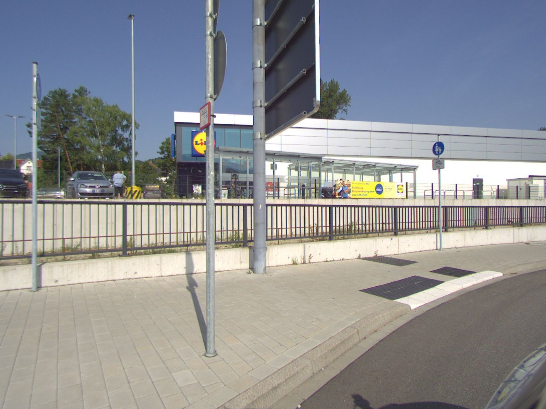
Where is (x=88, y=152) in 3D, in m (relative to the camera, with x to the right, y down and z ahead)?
(-37.01, -10.12, 65.91)

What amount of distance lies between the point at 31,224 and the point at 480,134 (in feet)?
121

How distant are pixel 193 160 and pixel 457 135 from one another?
24.7 m

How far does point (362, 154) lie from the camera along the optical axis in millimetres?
30740

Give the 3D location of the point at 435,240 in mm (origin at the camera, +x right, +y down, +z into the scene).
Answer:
(4838, 1037, 10462)

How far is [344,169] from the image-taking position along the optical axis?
98.6 ft

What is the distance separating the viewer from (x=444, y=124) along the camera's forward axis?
107 ft

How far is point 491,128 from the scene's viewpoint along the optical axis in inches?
1336

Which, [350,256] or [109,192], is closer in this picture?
[350,256]

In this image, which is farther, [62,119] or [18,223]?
[62,119]

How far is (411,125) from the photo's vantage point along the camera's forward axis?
31.7m

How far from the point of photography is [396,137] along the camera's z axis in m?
31.4

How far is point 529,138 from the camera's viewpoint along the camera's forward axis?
35353mm

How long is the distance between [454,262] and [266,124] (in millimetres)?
5481

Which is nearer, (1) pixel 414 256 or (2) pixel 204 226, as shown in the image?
(1) pixel 414 256

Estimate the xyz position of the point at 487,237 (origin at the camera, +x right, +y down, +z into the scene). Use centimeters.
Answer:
(731, 108, 1208)

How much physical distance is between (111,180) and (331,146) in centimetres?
2022

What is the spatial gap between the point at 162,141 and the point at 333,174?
55903 millimetres

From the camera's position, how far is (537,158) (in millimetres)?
35819

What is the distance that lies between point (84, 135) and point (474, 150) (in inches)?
2645

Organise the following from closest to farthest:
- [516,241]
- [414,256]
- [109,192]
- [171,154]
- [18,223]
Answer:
[414,256]
[18,223]
[516,241]
[109,192]
[171,154]

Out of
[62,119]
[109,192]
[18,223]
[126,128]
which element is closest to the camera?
[18,223]

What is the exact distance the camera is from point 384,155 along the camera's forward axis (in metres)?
31.4
